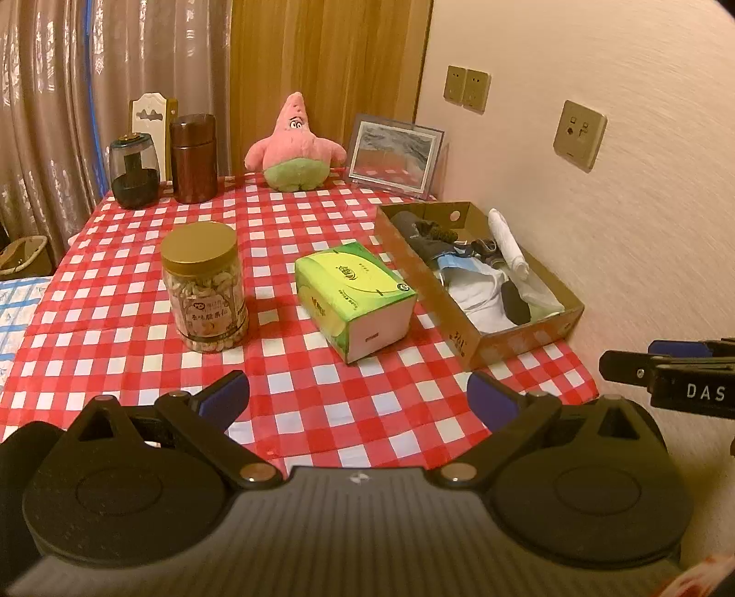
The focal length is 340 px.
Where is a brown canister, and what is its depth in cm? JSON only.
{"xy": [192, 157], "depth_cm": 64.3}
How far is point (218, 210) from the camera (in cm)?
68.0
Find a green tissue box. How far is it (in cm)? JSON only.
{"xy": [356, 298], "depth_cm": 37.3}
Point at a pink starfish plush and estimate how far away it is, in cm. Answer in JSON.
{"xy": [295, 147], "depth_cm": 69.9}
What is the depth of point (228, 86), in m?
0.687
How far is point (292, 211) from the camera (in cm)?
69.3
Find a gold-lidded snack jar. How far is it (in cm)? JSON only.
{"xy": [205, 287], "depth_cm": 34.6}
